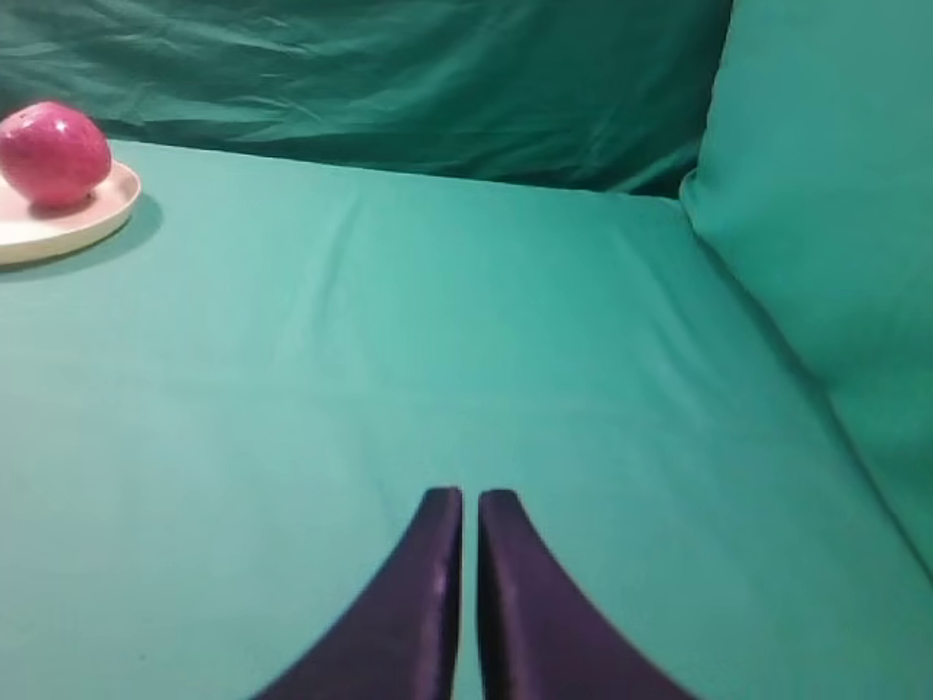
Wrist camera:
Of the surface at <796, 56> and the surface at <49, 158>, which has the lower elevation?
The surface at <49, 158>.
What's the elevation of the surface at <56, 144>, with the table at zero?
Approx. 58 millimetres.
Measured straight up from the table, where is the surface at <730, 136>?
Approx. 88 millimetres.
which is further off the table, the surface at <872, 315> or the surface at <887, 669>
The surface at <872, 315>.
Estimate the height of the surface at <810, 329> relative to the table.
Approx. 33 millimetres.
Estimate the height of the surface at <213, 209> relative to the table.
Approx. 0 millimetres.
